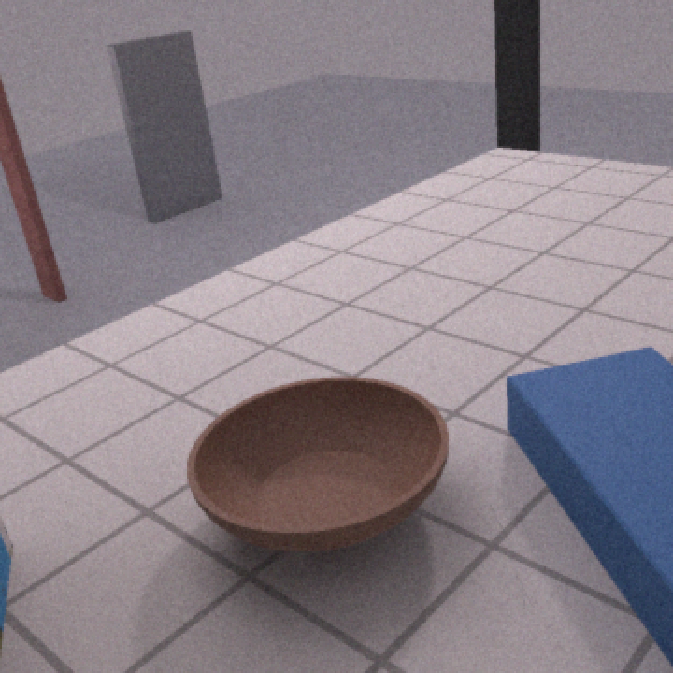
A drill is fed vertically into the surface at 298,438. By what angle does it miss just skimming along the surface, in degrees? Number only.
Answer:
55
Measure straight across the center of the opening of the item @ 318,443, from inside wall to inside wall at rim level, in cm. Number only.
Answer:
8
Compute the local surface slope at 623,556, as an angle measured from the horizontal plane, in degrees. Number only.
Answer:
90
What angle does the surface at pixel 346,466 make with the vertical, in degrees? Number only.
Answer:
90
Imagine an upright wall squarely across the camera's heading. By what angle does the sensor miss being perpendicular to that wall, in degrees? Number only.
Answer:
63
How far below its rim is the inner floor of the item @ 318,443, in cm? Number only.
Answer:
2
